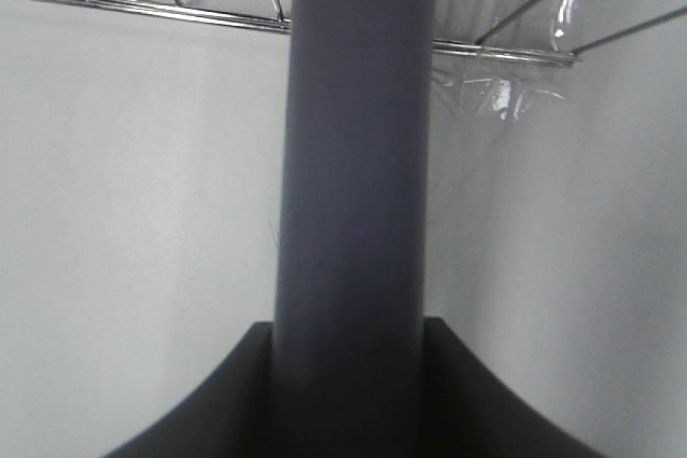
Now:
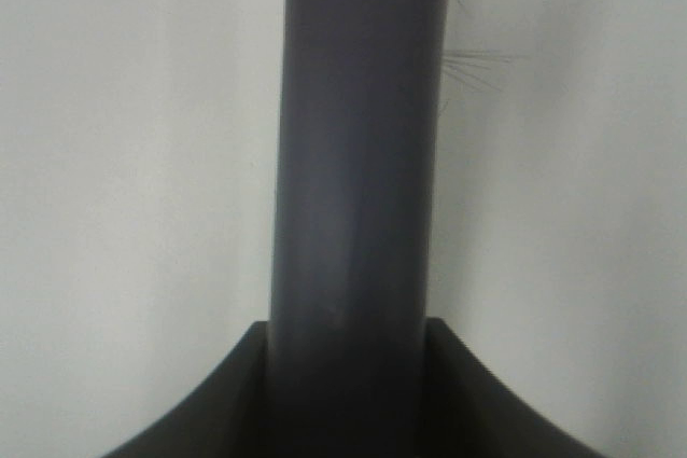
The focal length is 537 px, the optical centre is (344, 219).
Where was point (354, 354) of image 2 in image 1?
moved
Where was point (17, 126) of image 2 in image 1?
out of view
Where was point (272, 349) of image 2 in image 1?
on the gripper
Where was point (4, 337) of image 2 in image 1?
out of view
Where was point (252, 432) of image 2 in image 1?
on the gripper
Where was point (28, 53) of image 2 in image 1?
out of view
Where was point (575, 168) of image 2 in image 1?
hidden
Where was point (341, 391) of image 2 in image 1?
moved
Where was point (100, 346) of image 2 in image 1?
out of view
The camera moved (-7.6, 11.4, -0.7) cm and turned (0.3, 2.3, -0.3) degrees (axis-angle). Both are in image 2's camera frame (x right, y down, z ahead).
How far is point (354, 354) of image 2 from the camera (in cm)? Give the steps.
In image 1: it moved, so can't triangulate
Depth: about 9.0 cm
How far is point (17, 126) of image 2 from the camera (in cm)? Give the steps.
In image 1: out of view, so can't triangulate
Depth: about 24.0 cm
